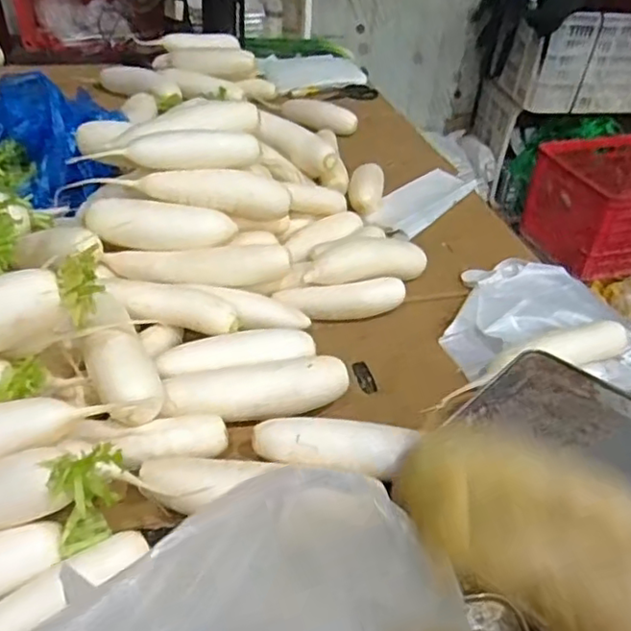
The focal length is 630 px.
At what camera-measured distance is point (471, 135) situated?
2.217 m

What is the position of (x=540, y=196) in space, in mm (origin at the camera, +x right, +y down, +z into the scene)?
(736, -389, 2057)

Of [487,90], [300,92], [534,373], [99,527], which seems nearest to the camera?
[99,527]

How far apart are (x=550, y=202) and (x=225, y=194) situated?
140.9 cm

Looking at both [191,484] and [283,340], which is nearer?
[191,484]

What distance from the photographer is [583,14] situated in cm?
171.1

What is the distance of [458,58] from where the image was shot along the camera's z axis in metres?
2.084

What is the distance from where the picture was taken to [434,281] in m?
1.068

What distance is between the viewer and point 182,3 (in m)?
1.617

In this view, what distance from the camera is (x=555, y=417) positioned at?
2.311ft

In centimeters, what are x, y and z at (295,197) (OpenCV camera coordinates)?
(-3.5, -20.3, 108.9)

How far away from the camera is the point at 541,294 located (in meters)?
0.999

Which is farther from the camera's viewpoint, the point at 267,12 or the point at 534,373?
the point at 267,12

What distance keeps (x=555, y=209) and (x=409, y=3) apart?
78.6 centimetres

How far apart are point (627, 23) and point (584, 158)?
38.1 cm

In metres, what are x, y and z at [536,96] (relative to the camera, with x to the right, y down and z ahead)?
(0.666, -0.659, 1.902)

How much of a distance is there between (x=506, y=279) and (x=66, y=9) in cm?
137.5

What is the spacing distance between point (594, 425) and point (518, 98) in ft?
5.101

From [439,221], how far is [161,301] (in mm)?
551

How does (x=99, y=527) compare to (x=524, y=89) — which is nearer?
(x=99, y=527)

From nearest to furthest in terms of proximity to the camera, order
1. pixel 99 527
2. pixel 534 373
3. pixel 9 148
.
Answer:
pixel 99 527
pixel 534 373
pixel 9 148

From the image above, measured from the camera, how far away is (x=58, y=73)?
5.031 feet

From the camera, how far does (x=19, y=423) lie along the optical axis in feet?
2.106
